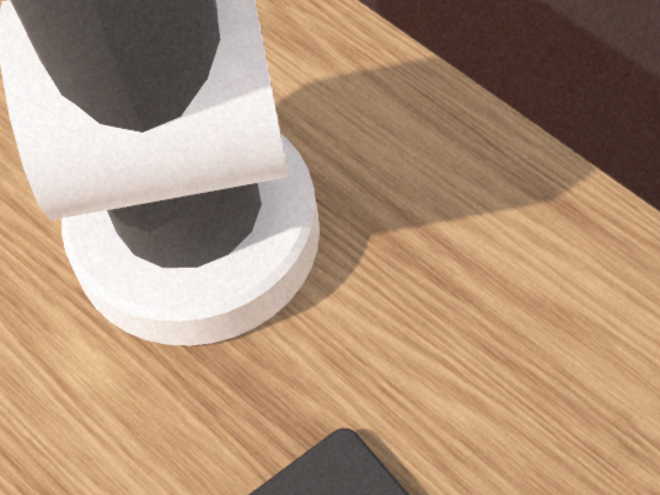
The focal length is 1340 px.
(1) how far is point (245, 146) from point (178, 197) in real life
[A] 57 mm [B] 19 mm [C] 33 mm
Solution: [A]
(2) Along the viewing direction, how far away is point (223, 248)?
[A] 332 mm [B] 1371 mm [C] 675 mm
Solution: [C]
(3) Give me the range from the camera to point (430, 167).
[A] 741 mm [B] 1498 mm [C] 3029 mm [D] 367 mm
Solution: [A]
(4) Does point (52, 251) appear deeper in the image than point (245, 146)?
[A] Yes [B] No
Solution: [A]
(5) How far does the camera sit from point (178, 197)?
[A] 625 mm [B] 346 mm
Solution: [A]
(6) Depth of point (168, 343) from the viewer?
[A] 1032 mm [B] 692 mm
Solution: [B]
(7) Distance of point (146, 242) from the lens?
[A] 1421 mm [B] 663 mm
Solution: [B]
